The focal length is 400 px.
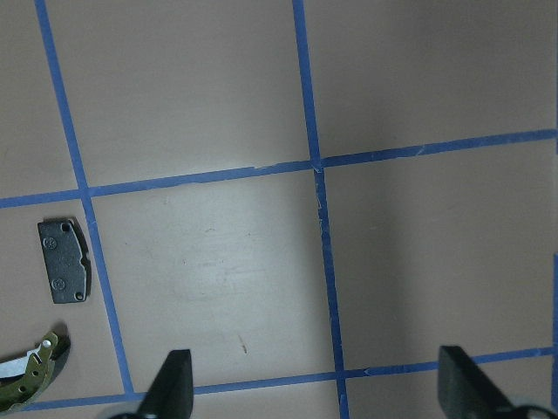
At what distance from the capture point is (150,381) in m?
0.460

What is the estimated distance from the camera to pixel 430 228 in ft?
1.375

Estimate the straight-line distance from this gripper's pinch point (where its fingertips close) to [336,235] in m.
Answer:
0.268

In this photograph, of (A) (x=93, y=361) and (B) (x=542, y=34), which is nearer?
(B) (x=542, y=34)

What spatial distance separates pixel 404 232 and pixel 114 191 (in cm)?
30.2

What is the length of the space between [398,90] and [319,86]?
0.252 feet

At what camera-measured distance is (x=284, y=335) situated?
446 mm

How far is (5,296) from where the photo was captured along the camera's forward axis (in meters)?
0.440

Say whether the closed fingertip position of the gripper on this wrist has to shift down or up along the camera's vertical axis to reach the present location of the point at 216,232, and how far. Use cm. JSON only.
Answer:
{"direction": "up", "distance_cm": 3.5}

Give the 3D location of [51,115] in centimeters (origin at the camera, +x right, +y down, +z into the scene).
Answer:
(-22.9, -9.5, 40.1)

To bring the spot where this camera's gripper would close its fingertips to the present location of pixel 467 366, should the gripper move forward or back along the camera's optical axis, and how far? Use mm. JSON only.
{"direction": "back", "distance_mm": 33}

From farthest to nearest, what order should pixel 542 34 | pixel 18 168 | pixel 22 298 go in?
pixel 22 298 > pixel 18 168 > pixel 542 34

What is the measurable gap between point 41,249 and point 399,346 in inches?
15.80

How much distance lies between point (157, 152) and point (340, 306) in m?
0.251

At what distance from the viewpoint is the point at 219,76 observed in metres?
0.391

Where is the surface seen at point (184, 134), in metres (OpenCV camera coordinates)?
(-0.097, -0.076, 0.403)

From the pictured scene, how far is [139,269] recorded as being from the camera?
1.419ft

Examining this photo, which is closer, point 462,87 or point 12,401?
point 462,87

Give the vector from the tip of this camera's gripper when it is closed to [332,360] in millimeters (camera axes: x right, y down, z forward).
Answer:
(45, 110, 291)

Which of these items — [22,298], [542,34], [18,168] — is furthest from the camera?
[22,298]

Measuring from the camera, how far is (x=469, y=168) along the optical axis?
406 millimetres

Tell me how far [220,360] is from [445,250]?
274mm

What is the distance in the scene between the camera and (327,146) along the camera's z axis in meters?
0.404

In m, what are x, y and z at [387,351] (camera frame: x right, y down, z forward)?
(0.118, 0.155, 0.449)

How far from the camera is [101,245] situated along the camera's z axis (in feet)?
1.403

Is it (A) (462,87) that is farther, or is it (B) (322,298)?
(B) (322,298)

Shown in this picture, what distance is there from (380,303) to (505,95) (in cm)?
24.3
